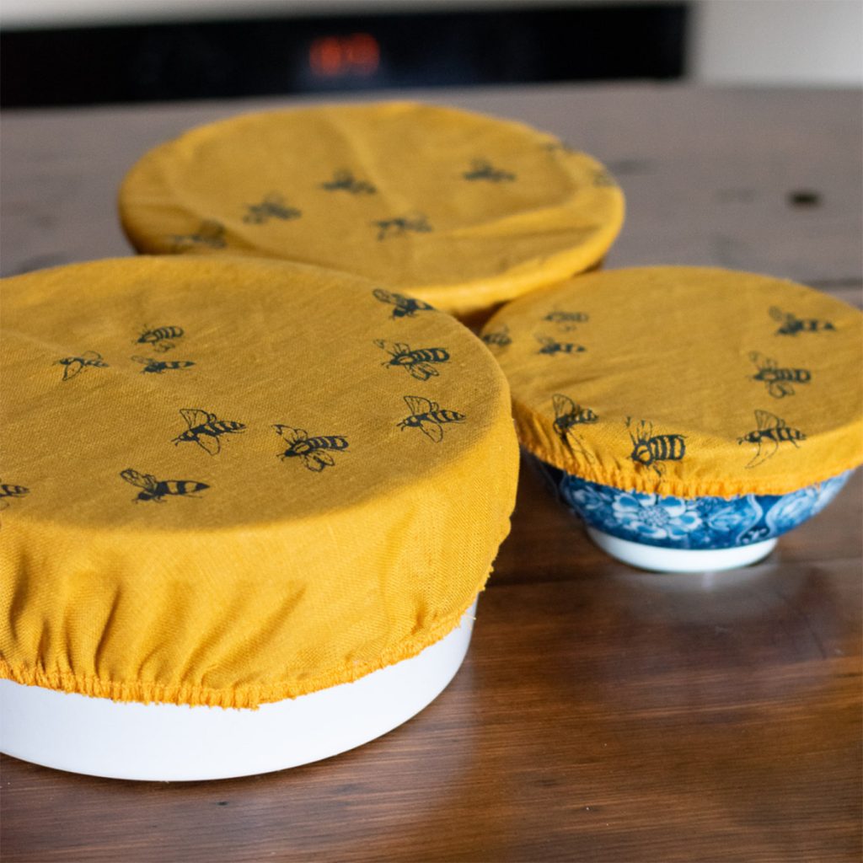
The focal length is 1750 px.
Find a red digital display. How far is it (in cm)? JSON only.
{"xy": [345, 56], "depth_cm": 150.3}
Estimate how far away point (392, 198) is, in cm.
80.3
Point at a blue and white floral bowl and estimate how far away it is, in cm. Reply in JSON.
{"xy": [689, 522], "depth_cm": 66.5}
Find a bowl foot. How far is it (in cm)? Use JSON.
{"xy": [679, 554], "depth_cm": 69.5}
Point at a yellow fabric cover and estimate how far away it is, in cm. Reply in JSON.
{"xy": [383, 200], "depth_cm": 80.0}
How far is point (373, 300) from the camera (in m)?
0.672
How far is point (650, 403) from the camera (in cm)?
65.3
